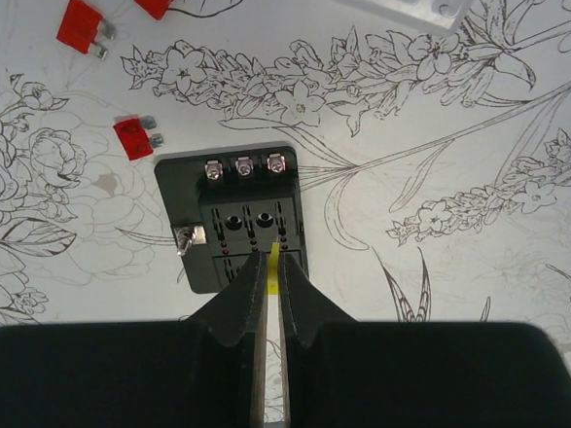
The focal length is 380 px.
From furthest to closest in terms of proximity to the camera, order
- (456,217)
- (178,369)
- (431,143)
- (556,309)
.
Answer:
(556,309) → (456,217) → (431,143) → (178,369)

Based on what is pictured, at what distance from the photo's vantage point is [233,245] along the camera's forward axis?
7.52 inches

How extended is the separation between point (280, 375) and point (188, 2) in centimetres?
15.4

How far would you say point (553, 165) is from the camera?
0.190m

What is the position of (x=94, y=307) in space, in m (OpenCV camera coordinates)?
(-0.123, 0.060, 0.241)

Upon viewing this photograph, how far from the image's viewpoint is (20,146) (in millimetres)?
185

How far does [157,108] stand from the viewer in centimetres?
17.5

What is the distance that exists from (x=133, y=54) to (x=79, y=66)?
26 mm

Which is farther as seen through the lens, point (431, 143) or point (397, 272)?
point (397, 272)

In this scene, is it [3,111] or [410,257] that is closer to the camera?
[3,111]

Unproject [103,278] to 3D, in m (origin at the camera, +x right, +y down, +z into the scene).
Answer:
(-0.111, 0.039, 0.228)

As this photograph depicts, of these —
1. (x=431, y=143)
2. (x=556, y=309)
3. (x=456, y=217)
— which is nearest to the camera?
(x=431, y=143)

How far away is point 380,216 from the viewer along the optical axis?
0.205 metres

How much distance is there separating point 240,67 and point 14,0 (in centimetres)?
9.5

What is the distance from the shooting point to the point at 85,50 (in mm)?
159

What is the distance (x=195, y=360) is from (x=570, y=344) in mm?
306

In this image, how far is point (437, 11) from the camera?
155mm

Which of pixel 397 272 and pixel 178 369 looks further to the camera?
pixel 397 272

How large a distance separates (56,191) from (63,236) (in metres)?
0.030

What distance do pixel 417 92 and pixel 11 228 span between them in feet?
0.744

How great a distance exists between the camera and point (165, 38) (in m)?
0.160

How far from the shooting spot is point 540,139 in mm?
183

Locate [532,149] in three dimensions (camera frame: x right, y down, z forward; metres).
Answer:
(0.120, -0.031, 0.186)
